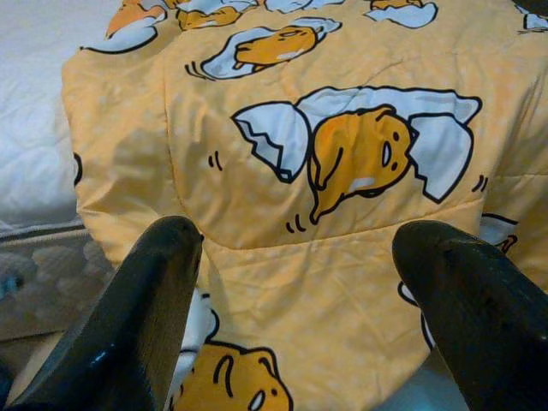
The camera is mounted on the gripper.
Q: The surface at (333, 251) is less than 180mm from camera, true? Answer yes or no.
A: No
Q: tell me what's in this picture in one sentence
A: a yellow-orange blanket printed with cartoon egg yolk characters and white eggshells hangs over the edge of a pale mattress, with two dark gripper fingers in front.
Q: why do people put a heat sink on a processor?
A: it draws heat away from the chip so it doesn't overheat.
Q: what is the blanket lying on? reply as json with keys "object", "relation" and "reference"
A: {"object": "blanket", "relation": "on", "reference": "mattress"}
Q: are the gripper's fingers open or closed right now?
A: open, spread apart
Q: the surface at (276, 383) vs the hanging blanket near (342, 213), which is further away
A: hanging blanket near (342, 213)
